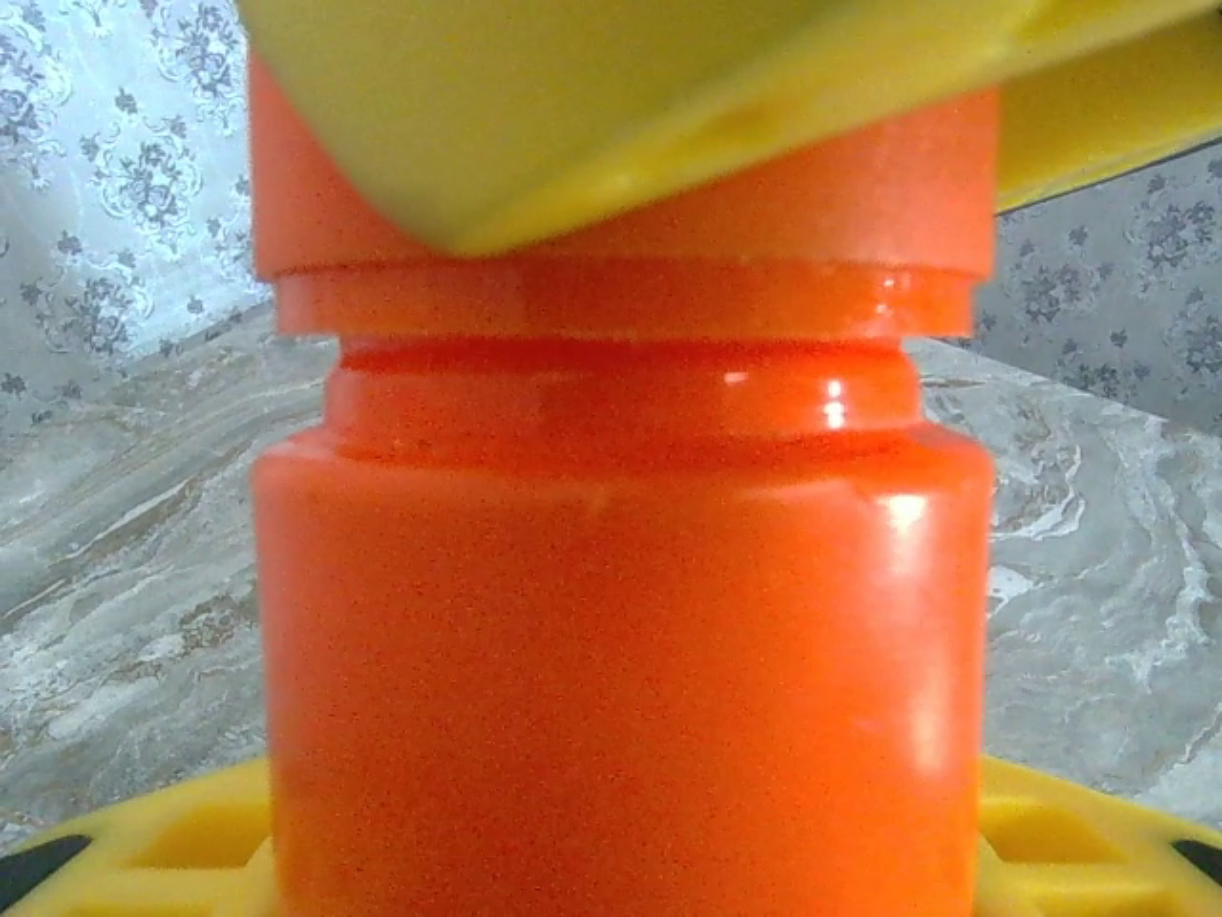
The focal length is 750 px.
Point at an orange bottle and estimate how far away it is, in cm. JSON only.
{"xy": [625, 533], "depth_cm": 4.5}
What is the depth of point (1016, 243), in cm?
57.4
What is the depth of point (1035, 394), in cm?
52.6
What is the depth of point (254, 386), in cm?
46.8
